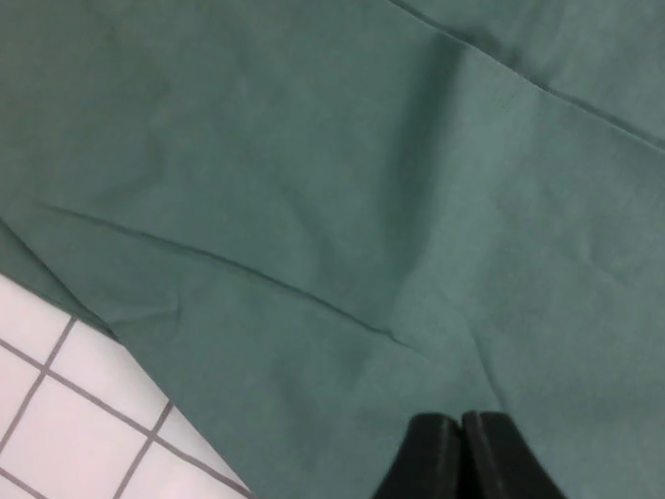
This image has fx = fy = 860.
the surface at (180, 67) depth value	348mm
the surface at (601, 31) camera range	304mm
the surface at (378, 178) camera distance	322mm
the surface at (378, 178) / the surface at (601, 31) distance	98mm
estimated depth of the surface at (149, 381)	345mm
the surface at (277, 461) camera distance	327mm
